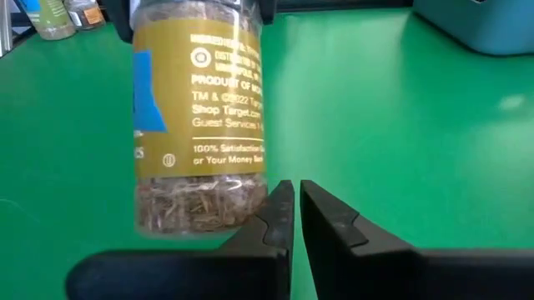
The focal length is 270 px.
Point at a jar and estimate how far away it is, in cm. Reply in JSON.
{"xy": [201, 190], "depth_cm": 8.5}
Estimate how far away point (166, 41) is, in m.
0.084
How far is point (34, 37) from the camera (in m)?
0.380
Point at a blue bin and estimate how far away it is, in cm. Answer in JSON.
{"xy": [490, 24], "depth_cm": 29.8}
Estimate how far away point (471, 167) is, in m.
0.196
